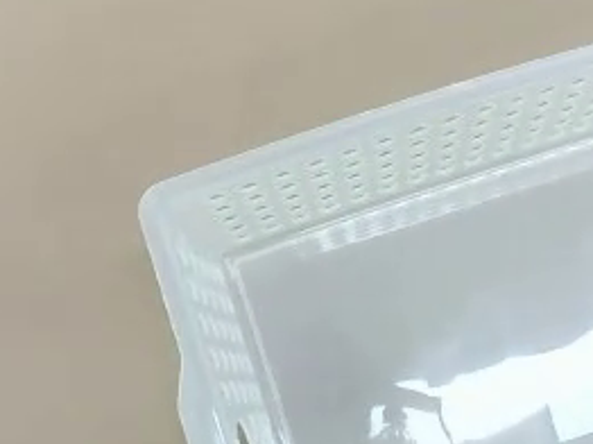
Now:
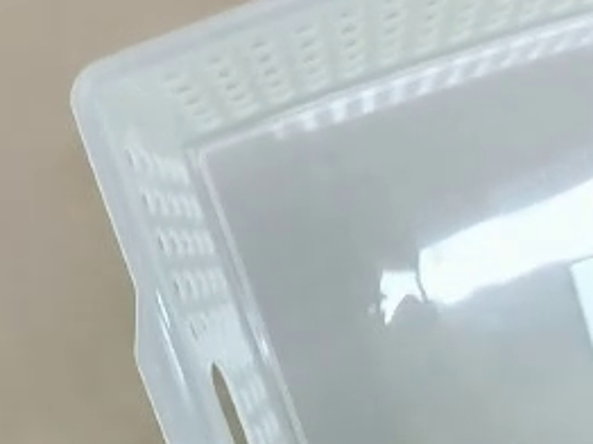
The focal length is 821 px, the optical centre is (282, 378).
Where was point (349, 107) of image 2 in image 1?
[358, 227]
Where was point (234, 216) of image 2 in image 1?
[261, 313]
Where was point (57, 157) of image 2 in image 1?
[119, 260]
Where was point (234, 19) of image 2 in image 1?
[263, 153]
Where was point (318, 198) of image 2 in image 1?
[329, 300]
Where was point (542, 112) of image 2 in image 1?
[514, 231]
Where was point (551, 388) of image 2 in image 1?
out of view
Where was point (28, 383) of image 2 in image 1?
out of view
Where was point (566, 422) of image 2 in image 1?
out of view
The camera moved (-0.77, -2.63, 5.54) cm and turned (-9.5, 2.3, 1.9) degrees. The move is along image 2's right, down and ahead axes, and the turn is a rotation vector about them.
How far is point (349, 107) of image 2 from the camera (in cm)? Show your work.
Match in image 1: (358, 227)
Lens distortion: too large to triangulate
Estimated depth: about 25.4 cm
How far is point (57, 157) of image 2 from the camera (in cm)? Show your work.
Match in image 1: (119, 260)
Lens distortion: too large to triangulate
Estimated depth: about 26.4 cm
